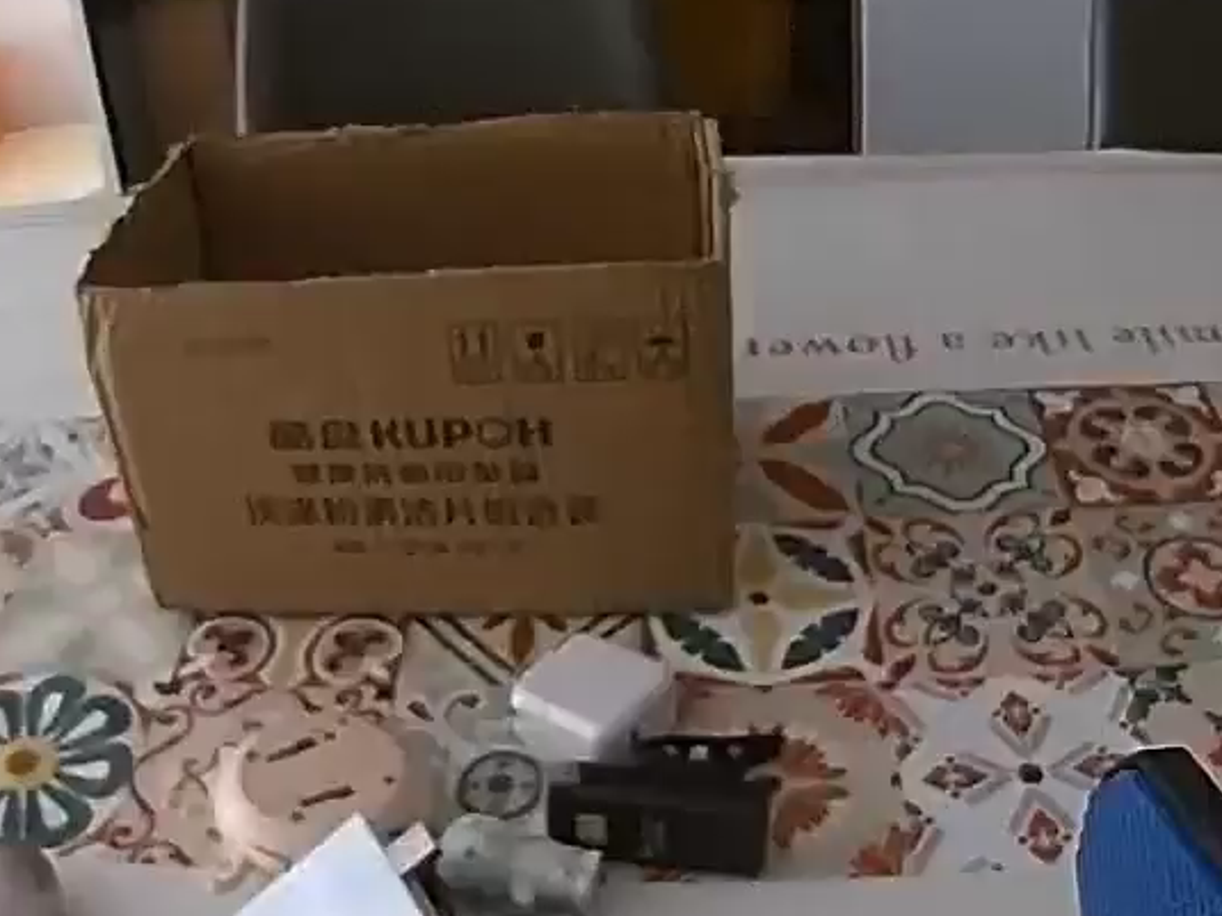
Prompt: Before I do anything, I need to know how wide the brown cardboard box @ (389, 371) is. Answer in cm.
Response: 22.9

